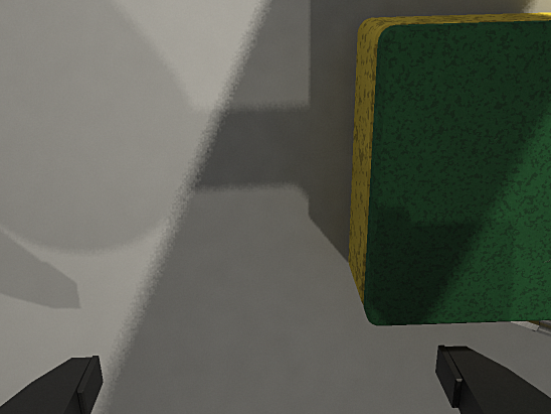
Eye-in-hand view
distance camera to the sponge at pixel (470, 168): 11.7 cm.
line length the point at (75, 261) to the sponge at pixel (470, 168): 11.1 cm.
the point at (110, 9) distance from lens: 12.8 cm.
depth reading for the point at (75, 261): 15.5 cm.
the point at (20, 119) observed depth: 13.7 cm.
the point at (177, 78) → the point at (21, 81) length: 4.0 cm.
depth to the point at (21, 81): 13.4 cm.
